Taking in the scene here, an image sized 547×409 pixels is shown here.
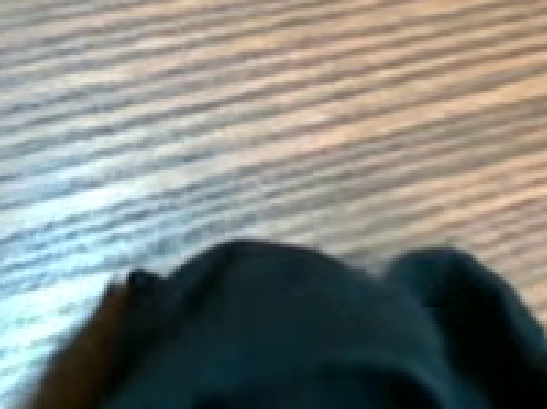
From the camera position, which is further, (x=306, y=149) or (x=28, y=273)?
(x=306, y=149)

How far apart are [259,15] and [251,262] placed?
4.8 centimetres

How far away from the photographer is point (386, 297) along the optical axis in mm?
161

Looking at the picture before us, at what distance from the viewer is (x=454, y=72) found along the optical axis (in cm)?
18.6

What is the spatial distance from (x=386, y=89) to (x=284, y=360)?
0.062 meters

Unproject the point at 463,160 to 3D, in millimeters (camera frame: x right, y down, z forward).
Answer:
(38, -9, 182)

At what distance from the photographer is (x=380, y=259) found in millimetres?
170

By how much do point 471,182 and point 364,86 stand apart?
0.030 meters

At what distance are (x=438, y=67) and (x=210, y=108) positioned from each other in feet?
0.167

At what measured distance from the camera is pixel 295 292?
152 millimetres

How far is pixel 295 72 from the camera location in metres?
0.171

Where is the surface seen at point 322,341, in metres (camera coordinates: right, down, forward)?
(0.008, 0.023, 0.149)

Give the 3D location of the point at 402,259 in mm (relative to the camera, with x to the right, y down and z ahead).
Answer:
(25, 11, 172)

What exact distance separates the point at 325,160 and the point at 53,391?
2.58 inches

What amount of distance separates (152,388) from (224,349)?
0.043ft

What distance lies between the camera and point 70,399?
0.469ft

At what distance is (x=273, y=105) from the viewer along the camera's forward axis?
168mm

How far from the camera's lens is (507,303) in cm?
16.9

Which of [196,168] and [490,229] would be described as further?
[490,229]

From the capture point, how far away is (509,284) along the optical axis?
0.180 meters
